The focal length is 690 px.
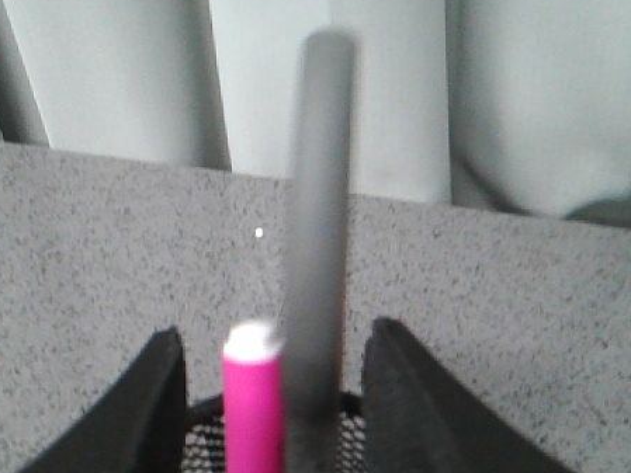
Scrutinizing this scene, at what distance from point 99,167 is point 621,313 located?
286 millimetres

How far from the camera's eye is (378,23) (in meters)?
0.32

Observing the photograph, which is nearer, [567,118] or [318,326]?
[318,326]

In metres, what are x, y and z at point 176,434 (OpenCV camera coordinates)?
(-0.021, 0.030, 0.108)

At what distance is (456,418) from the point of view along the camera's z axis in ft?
0.28

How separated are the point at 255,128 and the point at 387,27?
0.10 m

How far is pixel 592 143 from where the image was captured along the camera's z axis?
1.236 feet

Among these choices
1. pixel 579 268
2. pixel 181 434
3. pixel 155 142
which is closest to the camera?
pixel 181 434

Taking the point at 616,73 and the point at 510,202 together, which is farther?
the point at 510,202

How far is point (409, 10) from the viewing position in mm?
318

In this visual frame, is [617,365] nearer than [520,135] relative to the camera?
Yes

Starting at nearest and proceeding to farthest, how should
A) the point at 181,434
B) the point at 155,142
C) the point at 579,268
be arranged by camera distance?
the point at 181,434 < the point at 579,268 < the point at 155,142

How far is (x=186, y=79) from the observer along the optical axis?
0.39m

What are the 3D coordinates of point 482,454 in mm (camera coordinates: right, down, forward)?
(18, 23, 77)

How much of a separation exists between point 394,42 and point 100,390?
205 mm

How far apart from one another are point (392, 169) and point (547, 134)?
0.09m

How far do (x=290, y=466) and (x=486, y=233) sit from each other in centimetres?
25.6

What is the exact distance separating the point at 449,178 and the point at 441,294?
0.09 meters

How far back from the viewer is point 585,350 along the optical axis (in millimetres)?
300

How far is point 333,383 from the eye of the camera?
0.12 meters

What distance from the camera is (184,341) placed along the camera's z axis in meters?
0.30

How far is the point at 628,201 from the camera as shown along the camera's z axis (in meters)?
0.39

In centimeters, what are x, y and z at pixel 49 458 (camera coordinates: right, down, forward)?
(-2.9, 2.4, 7.6)
